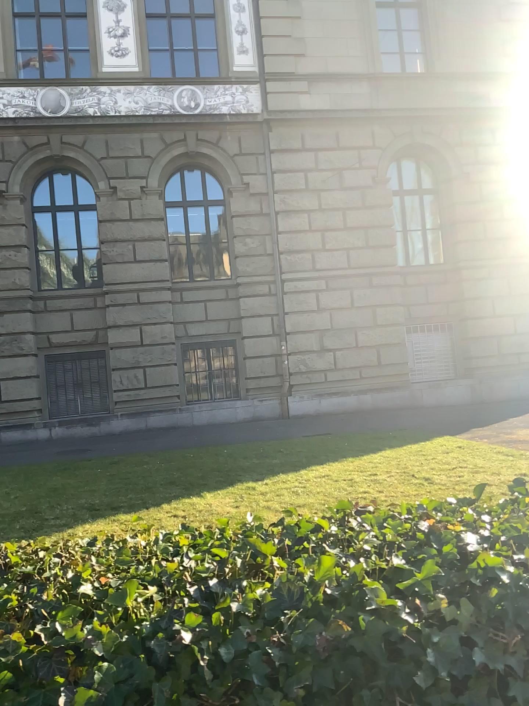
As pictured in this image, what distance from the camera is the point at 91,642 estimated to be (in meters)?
1.25

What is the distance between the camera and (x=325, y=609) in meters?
1.30

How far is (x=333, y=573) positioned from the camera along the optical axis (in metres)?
1.43

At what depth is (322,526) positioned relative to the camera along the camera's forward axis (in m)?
1.79

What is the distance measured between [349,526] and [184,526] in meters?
0.51

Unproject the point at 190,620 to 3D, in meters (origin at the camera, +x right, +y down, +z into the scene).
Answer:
(-0.16, 0.59, 1.26)

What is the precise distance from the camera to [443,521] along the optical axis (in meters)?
1.65

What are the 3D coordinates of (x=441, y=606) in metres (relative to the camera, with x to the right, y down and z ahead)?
(0.40, 0.59, 1.32)

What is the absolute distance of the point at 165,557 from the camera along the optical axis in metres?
1.58

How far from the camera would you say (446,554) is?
154cm

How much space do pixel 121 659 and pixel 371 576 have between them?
61 centimetres

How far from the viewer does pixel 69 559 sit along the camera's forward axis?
1641 mm

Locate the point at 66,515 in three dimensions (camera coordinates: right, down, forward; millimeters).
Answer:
(-1600, 1382, 4754)

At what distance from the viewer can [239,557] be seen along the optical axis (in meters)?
1.57
